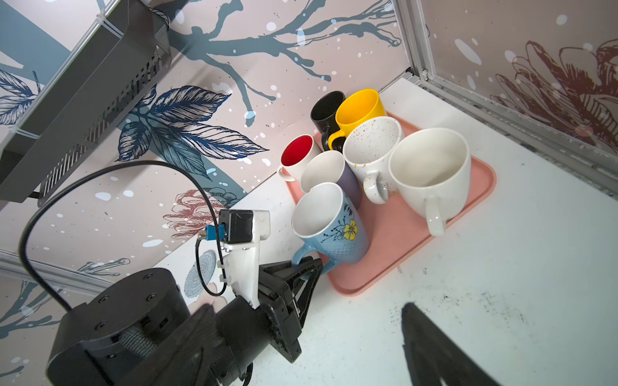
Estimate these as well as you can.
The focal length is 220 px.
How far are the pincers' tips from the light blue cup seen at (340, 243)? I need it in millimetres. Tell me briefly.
184 millimetres away.
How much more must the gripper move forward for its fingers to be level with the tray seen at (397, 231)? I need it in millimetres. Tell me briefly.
Estimated 200 millimetres.
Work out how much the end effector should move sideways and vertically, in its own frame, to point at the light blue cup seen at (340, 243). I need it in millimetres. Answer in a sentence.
Go 43 millimetres right and 92 millimetres down.
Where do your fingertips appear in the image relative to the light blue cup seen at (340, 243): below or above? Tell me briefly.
The fingertips appear below the light blue cup seen at (340, 243) in the image.
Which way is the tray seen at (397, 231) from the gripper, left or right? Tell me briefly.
Should be right.
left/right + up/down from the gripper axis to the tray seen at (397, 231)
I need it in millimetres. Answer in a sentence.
It's 137 millimetres right and 110 millimetres down in the gripper's frame.
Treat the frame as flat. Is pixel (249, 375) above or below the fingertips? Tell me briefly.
Pixel (249, 375) appears below the fingertips in the frame.
